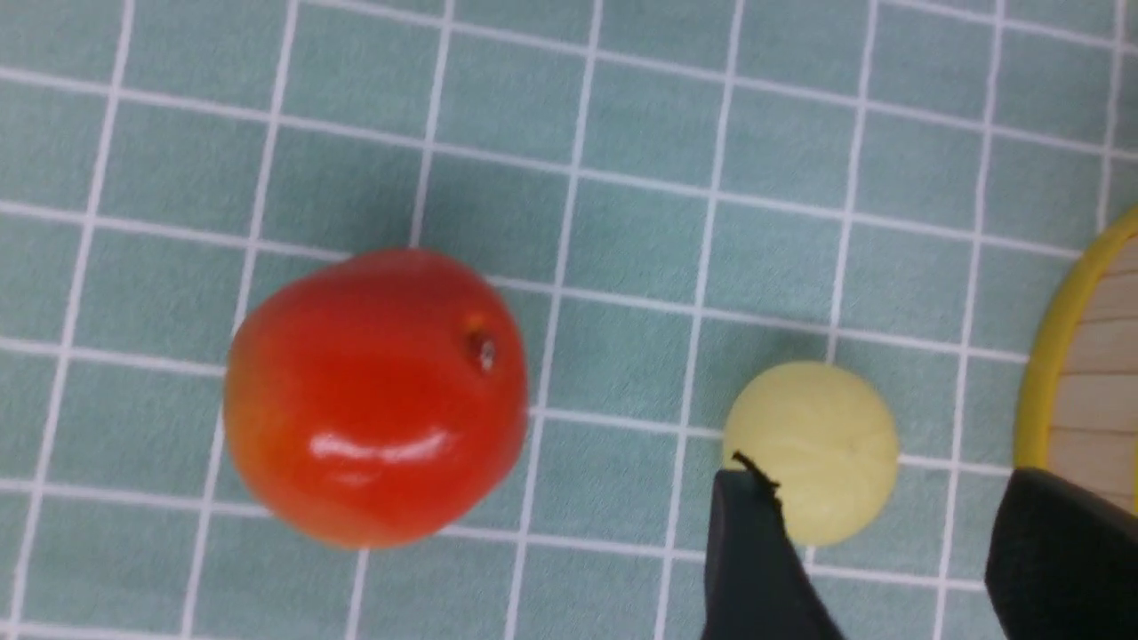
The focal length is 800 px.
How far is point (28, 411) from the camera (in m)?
0.237
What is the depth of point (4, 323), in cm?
23.7
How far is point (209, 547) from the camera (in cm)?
24.1
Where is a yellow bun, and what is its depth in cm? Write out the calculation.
Location: (812, 428)
Edges: (754, 378), (878, 513)
Size in pixels = √((878 − 754)² + (513 − 378)²) = 183 px
Physical size ≈ 5.3 cm
Depth = focal length × physical size / size in pixels = 800 × 5.3 / 183 = 23.2 cm
